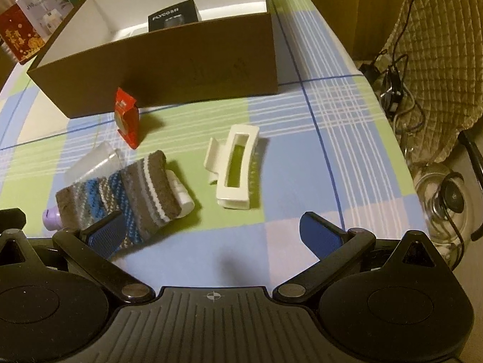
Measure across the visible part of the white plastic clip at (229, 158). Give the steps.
Actual size: about 8.7 cm
Endpoints: (223, 207), (234, 125)
Apparent size = sqrt((234 - 223)^2 + (207 - 125)^2) = 83 px
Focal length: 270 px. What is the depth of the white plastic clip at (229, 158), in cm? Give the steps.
Depth = focal length * actual size / apparent size = 270 * 8.7 / 83 = 28.3 cm
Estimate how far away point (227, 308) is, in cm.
5.1
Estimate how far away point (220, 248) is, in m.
0.24
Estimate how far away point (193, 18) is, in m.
0.35
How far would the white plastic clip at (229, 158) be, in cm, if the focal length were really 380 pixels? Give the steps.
Depth = focal length * actual size / apparent size = 380 * 8.7 / 83 = 39.8 cm
